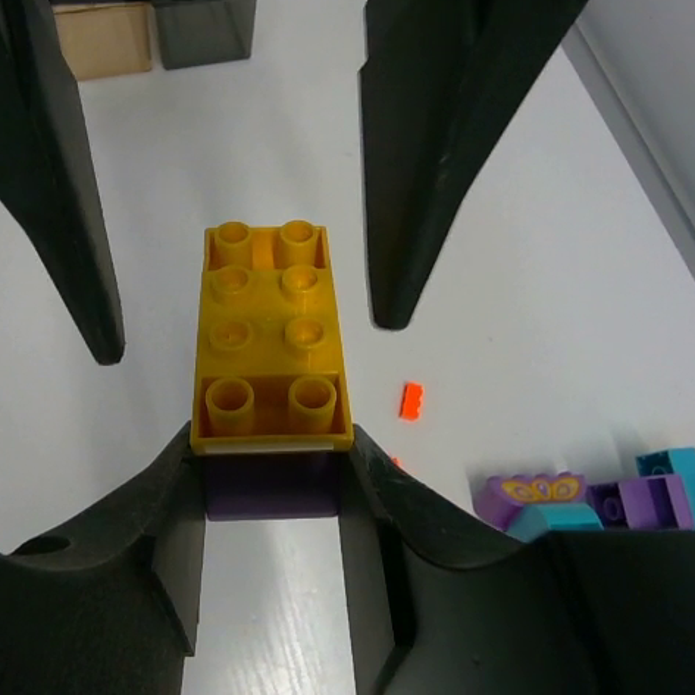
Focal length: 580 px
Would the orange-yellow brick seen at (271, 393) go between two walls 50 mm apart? Yes
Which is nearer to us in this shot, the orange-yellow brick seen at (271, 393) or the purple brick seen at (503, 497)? The orange-yellow brick is nearer the lens.
